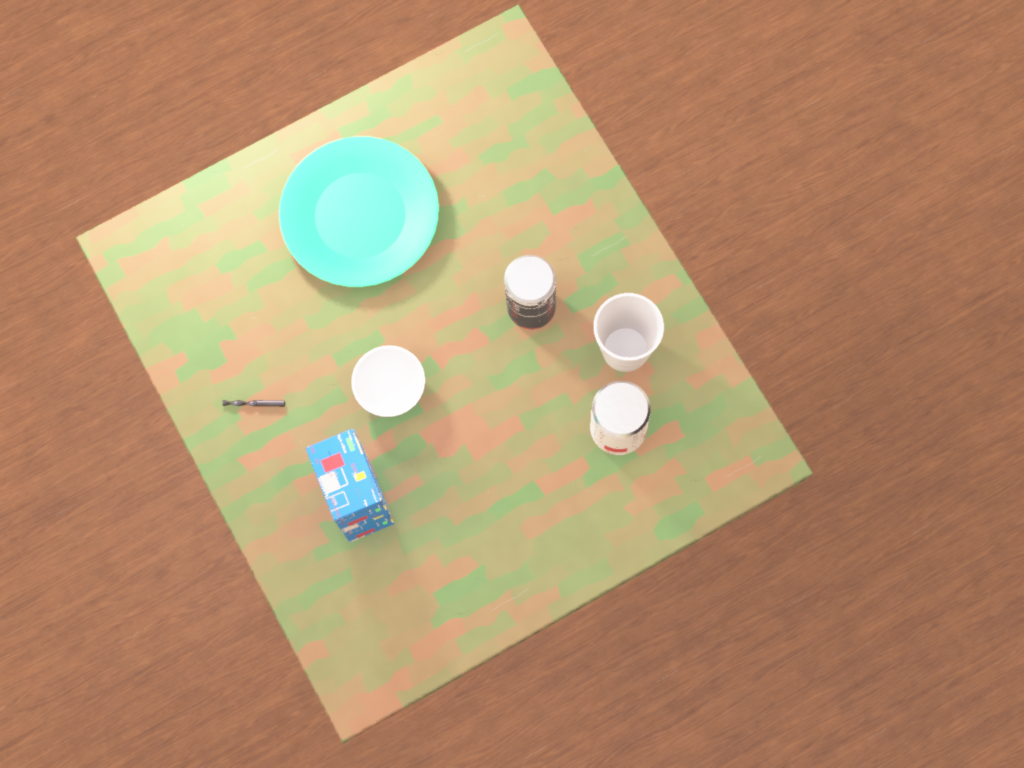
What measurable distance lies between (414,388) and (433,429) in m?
0.06

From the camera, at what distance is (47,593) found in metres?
3.14

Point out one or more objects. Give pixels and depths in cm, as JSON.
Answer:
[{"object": "can", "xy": [620, 417], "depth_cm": 214.4}]

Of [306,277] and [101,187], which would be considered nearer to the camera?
[306,277]

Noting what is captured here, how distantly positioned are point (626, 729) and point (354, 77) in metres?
1.38

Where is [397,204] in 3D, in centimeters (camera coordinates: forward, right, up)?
(233.8, -15.7, 24.6)

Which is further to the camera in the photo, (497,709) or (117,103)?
(117,103)

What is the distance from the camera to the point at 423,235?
7.583 feet

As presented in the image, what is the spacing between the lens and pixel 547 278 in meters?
2.18

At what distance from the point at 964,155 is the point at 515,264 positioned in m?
1.45

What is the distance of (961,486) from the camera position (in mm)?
3142

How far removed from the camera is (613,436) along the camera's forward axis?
214.2cm

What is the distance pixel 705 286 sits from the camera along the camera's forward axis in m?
3.25

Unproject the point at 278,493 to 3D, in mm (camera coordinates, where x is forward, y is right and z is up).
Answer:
(2242, -307, -144)

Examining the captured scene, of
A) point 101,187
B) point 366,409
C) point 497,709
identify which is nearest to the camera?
point 366,409

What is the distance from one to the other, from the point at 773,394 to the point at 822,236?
331 millimetres

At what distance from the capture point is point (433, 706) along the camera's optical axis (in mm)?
3064

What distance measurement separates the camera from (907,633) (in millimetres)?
3076
